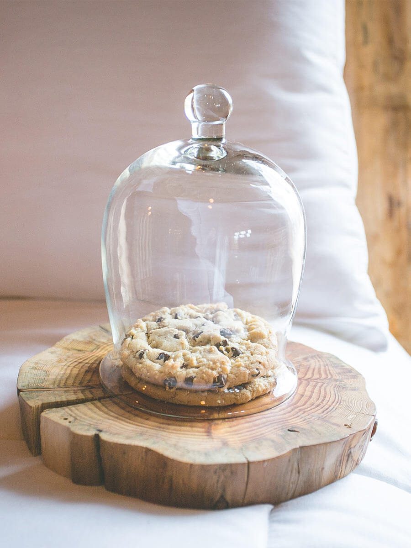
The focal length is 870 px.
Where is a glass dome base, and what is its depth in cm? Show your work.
Pixel: (192, 411)
Endpoints: (104, 388), (288, 397)
Apparent span = √((288 - 104)² + (397 - 388)²) = 184 px
Physical span ≈ 11.1 cm
Distance = focal length × physical span / apparent span = 870 × 11.1 / 184 = 52.5 cm
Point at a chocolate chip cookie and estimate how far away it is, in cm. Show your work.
Pixel: (200, 350)
Endpoints: (121, 350), (276, 350)
Apparent span = 276 - 121 = 155 px
Physical span ≈ 9.6 cm
Distance = focal length × physical span / apparent span = 870 × 9.6 / 155 = 53.9 cm
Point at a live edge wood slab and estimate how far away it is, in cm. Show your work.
Pixel: (192, 446)
Endpoints: (22, 421), (367, 443)
Apparent span = √((367 - 22)² + (443 - 421)²) = 346 px
Physical span ≈ 19.2 cm
Distance = focal length × physical span / apparent span = 870 × 19.2 / 346 = 48.3 cm
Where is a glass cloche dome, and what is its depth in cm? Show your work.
Pixel: (202, 273)
Endpoints: (196, 415), (210, 84)
Apparent span = √((210 - 196)² + (415 - 84)²) = 331 px
Physical span ≈ 21.6 cm
Distance = focal length × physical span / apparent span = 870 × 21.6 / 331 = 56.8 cm
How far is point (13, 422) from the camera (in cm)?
53.4
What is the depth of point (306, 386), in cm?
55.6
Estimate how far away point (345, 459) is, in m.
0.493
